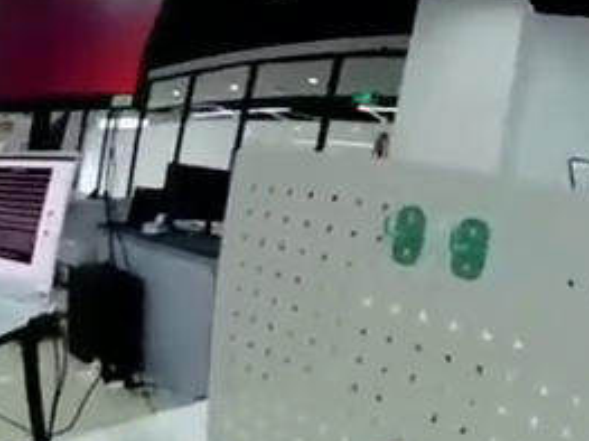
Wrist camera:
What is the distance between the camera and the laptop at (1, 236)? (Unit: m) It's 0.72 meters away.
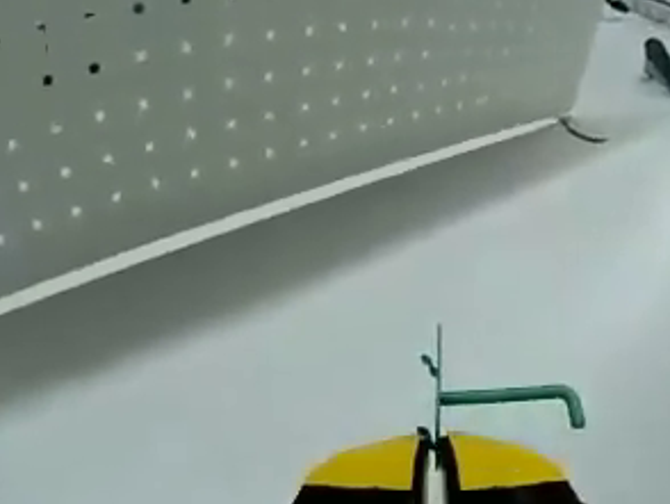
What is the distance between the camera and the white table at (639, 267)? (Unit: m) It's 0.31 meters away.
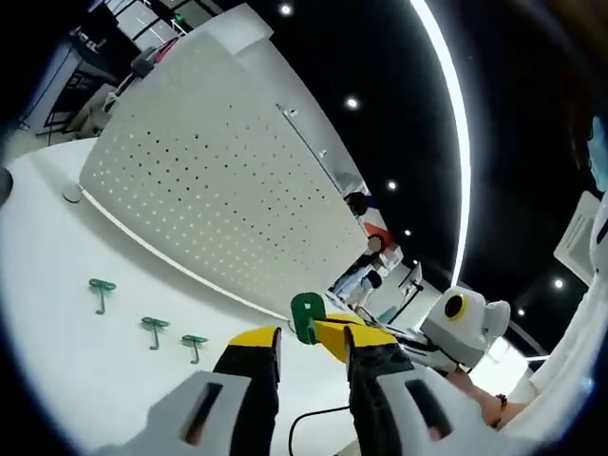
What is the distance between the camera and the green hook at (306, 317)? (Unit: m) It's 0.14 meters away.
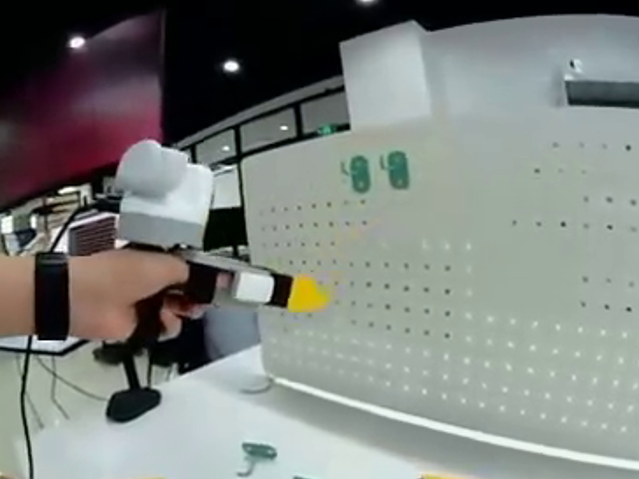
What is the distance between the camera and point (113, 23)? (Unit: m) It's 0.65 meters away.
